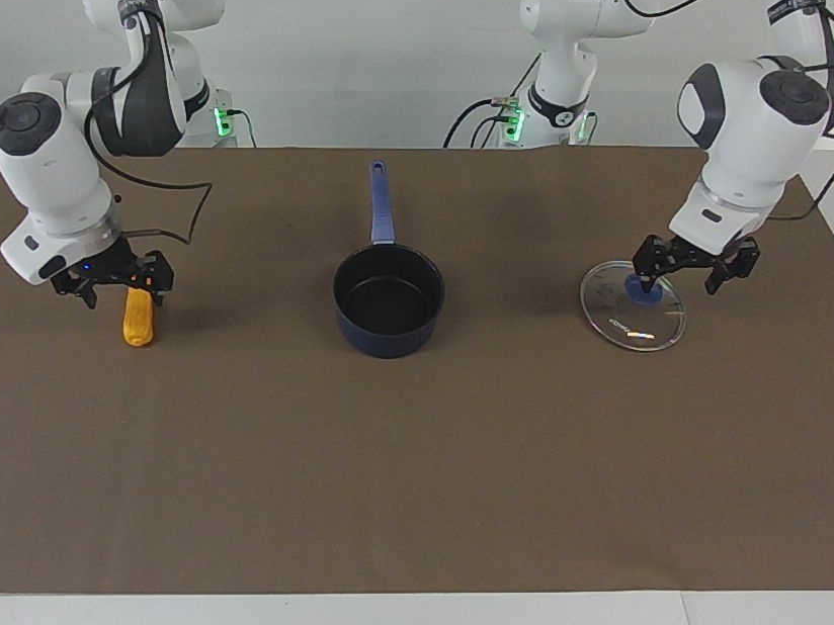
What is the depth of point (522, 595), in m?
0.777
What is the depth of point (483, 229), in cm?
112.9
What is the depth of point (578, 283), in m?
1.051
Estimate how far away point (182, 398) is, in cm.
92.4
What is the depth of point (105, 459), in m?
0.869
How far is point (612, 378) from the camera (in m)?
0.949
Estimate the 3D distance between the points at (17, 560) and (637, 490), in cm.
82.3
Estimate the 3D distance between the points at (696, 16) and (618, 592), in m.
1.592
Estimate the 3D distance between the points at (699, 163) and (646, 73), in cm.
79.9
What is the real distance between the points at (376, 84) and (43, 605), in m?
1.569
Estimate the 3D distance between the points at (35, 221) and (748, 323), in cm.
105.8
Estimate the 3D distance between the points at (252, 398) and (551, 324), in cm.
49.1
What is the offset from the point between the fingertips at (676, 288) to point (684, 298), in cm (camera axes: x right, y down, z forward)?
9.1, 2.4, 15.0
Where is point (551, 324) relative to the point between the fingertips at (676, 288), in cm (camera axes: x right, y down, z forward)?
-13.8, 6.3, 12.9
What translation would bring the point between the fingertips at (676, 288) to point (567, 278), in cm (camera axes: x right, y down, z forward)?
-9.4, -0.9, 18.0
